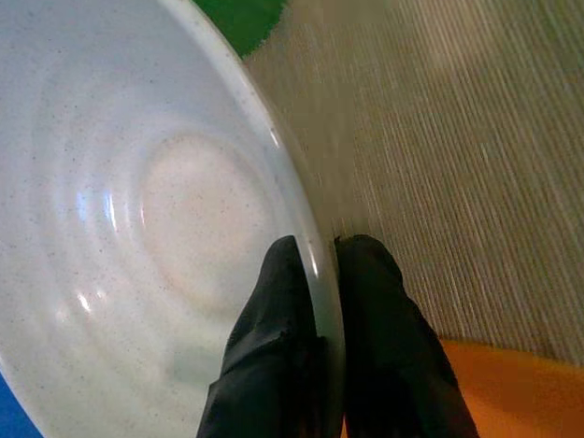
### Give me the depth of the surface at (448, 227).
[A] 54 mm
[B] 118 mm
B

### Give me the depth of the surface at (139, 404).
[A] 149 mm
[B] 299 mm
A

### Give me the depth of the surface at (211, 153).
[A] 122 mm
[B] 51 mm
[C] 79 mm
A

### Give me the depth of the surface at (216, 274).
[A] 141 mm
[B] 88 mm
A

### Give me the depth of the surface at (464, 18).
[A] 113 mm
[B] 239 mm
A

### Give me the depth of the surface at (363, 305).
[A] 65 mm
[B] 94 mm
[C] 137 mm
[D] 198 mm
A

